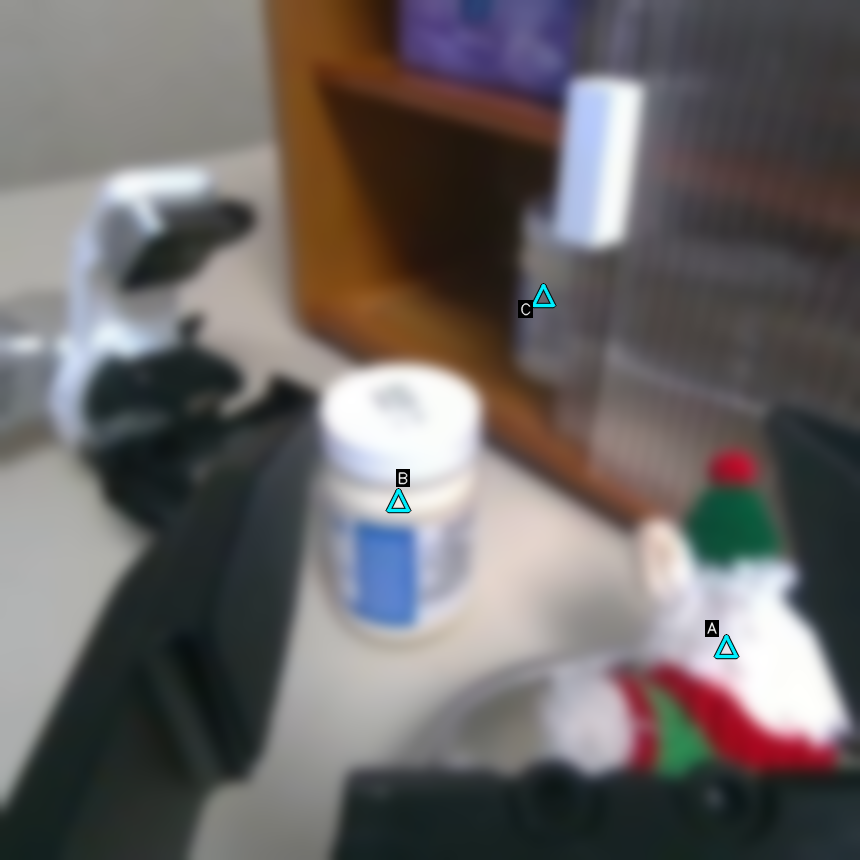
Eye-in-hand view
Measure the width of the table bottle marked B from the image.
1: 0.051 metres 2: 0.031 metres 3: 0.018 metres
1
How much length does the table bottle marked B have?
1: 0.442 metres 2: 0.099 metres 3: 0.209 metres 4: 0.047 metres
2
